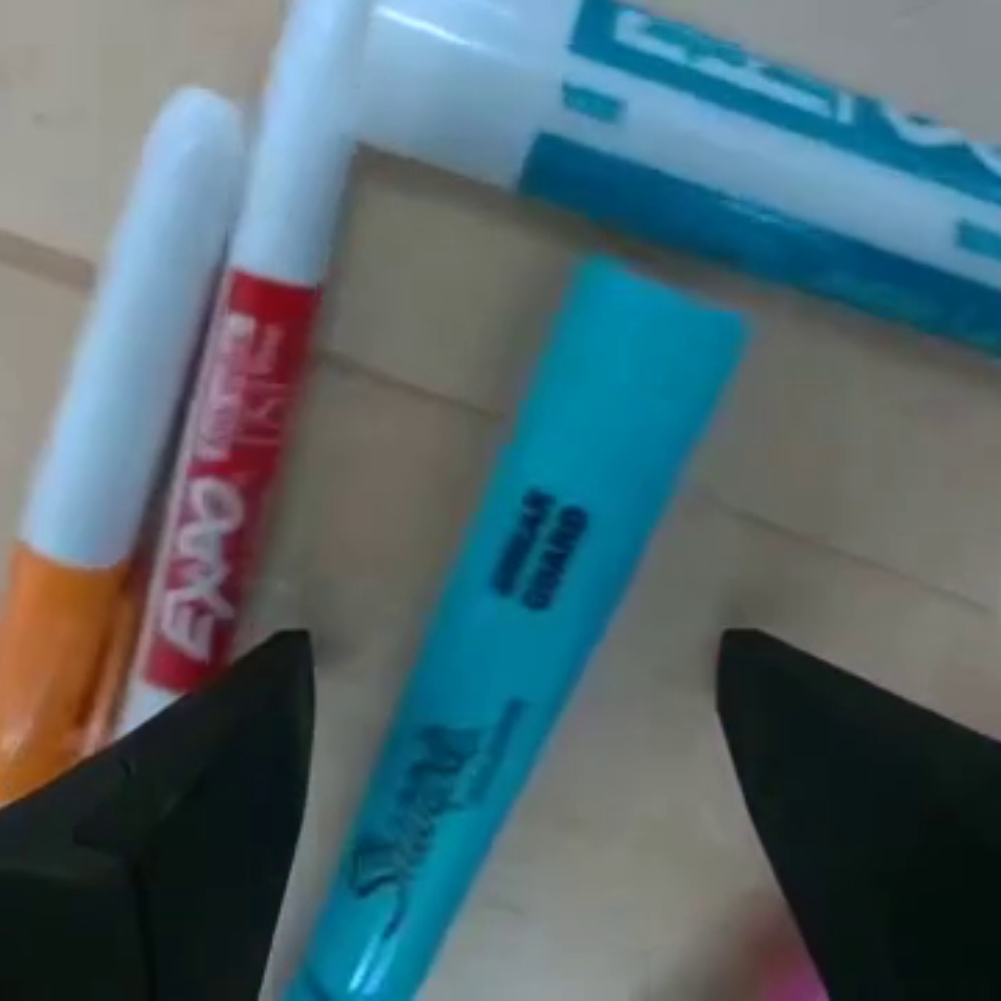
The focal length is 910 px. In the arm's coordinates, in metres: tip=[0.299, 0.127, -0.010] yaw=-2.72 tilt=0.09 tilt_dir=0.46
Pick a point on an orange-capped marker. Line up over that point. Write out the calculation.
Orange-capped marker: at (95, 476)
Spot straight below the gripper: (517, 658)
Error right in the picture ≈ -0.046 m
Error up in the picture ≈ 0.025 m
Picture right, in the arm's axes = (cos(yaw), sin(yaw)) = (cos(-2.72), sin(-2.72)) = (-0.912, -0.409)
Picture up, in the arm's axes = (-sin(yaw), cos(yaw)) = (0.409, -0.912)
Move = error right × picture right + error up × picture up = -0.046 × (-0.912, -0.409) + 0.025 × (0.409, -0.912) = (0.052, -0.004) m
Goal = tip + move = (0.299, 0.127) + (0.052, -0.004) = (0.351, 0.123) m
Distance to move = √(0.052² + (-0.004)²) = 0.052 m
Lined up before the move (within 0.02 m)? 0.052 ≥ 0.02, so no
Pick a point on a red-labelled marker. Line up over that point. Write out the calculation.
Red-labelled marker: at (234, 418)
Spot straight below the gripper: (517, 658)
Error right in the picture ≈ -0.031 m
Error up in the picture ≈ 0.031 m
Picture right, in the arm's axes = (cos(yaw), sin(yaw)) = (cos(-2.72), sin(-2.72)) = (-0.912, -0.409)
Picture up, in the arm's axes = (-sin(yaw), cos(yaw)) = (0.409, -0.912)
Move = error right × picture right + error up × picture up = -0.031 × (-0.912, -0.409) + 0.031 × (0.409, -0.912) = (0.041, -0.016) m
Goal = tip + move = (0.299, 0.127) + (0.041, -0.016) = (0.340, 0.111) m
Distance to move = √(0.041² + (-0.016)²) = 0.044 m
Lined up before the move (within 0.02 m)? 0.044 ≥ 0.02, so no
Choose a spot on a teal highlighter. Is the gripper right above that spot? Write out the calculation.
Teal highlighter: at (496, 663)
Spot straight below the gripper: (517, 658)
Error right in the picture ≈ -0.003 m
Error up in the picture ≈ 0.009 m
Picture right, in the arm's axes = (cos(yaw), sin(yaw)) = (cos(-2.72), sin(-2.72)) = (-0.912, -0.409)
Picture up, in the arm's axes = (-sin(yaw), cos(yaw)) = (0.409, -0.912)
Move = error right × picture right + error up × picture up = -0.003 × (-0.912, -0.409) + 0.009 × (0.409, -0.912) = (0.006, -0.007) m
Goal = tip + move = (0.299, 0.127) + (0.006, -0.007) = (0.305, 0.120) m
Distance to move = √(0.006² + (-0.007)²) = 0.009 m
Lined up (within 0.02 m)? 0.009 < 0.02, so yes
